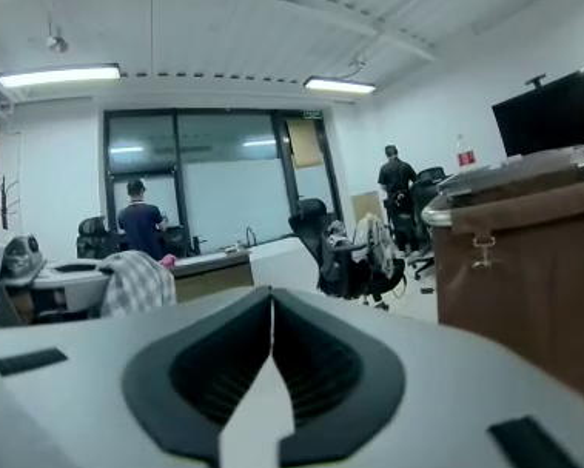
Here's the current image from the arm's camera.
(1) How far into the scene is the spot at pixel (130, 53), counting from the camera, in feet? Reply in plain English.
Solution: From the lens, the spot at pixel (130, 53) is about 5.2 feet away.
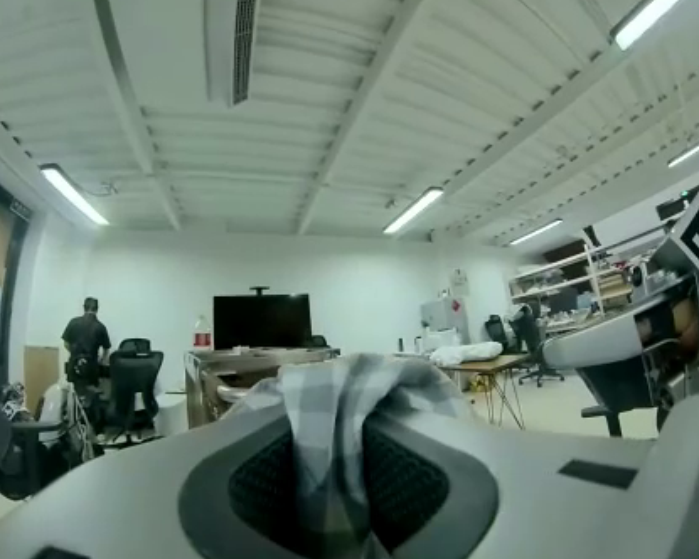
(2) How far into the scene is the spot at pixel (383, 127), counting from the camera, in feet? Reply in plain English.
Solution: From the lens, the spot at pixel (383, 127) is about 7.2 feet away.
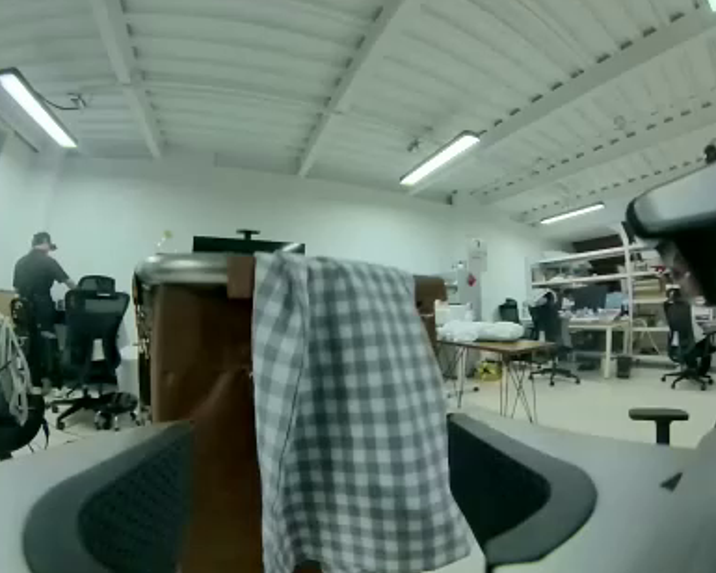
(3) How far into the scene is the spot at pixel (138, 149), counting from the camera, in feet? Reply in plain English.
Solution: From the lens, the spot at pixel (138, 149) is about 8.5 feet away.
